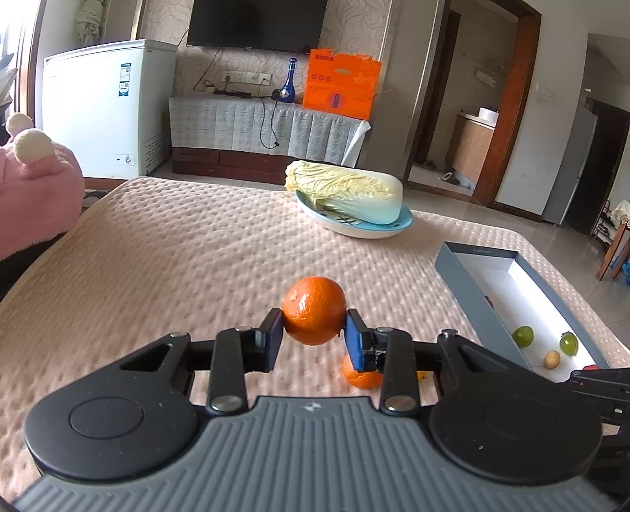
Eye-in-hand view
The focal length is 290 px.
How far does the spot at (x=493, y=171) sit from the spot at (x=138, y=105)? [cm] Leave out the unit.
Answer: 285
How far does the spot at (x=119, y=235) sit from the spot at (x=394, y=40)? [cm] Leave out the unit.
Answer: 215
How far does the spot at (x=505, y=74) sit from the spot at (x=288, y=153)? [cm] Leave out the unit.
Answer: 327
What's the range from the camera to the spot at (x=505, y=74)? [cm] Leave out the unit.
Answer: 270
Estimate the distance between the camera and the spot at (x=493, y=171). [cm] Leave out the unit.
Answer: 232
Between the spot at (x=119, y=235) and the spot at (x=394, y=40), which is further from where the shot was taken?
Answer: spot at (x=394, y=40)
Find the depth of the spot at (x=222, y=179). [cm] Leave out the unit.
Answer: 174
